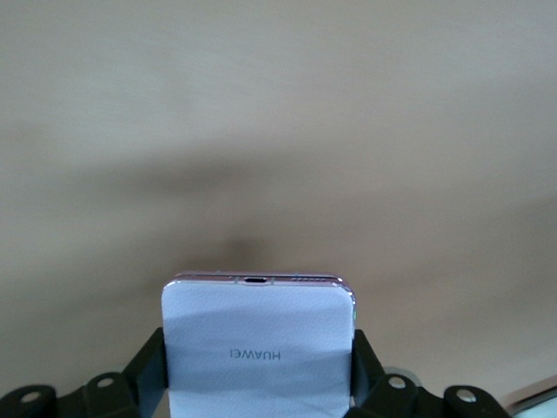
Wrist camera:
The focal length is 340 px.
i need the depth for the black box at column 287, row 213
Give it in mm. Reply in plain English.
The camera can't see the black box from here.
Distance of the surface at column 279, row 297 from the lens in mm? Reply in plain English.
The picture puts the surface at column 279, row 297 at a depth of 126 millimetres.
